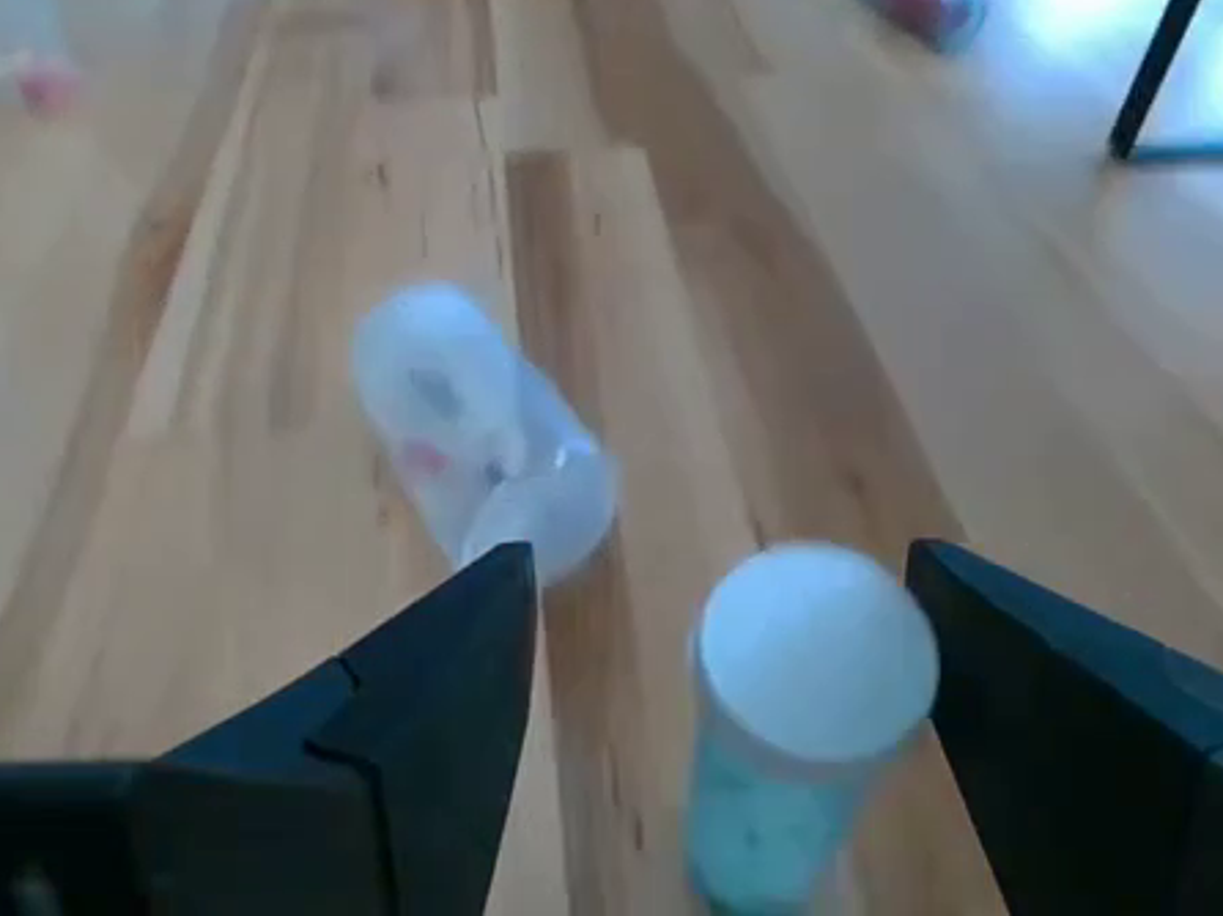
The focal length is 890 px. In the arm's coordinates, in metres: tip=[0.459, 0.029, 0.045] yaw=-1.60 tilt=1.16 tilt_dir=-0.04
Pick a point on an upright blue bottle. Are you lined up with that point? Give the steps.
Upright blue bottle: pixel (799, 711)
Where the gripper would land, going straight down: (737, 574)
Error right in the picture ≈ 0.005 m
Error up in the picture ≈ -0.020 m
Picture right, in the arm's axes = (cos(yaw), sin(yaw)) = (cos(-1.60), sin(-1.60)) = (-0.029, -1.000)
Picture up, in the arm's axes = (-sin(yaw), cos(yaw)) = (1.000, -0.029)
Move = error right · picture right + error up · picture up = 0.005 · (-0.029, -1.000) + (-0.020) · (1.000, -0.029) = (-0.020, -0.004) m
Goal = tip + move = (0.459, 0.029) + (-0.020, -0.004) = (0.439, 0.025) m
Distance to move = √((-0.020)² + (-0.004)²) = 0.02040 m
Lined up (within 0.02 m)? 0.02040 ≥ 0.02, so no
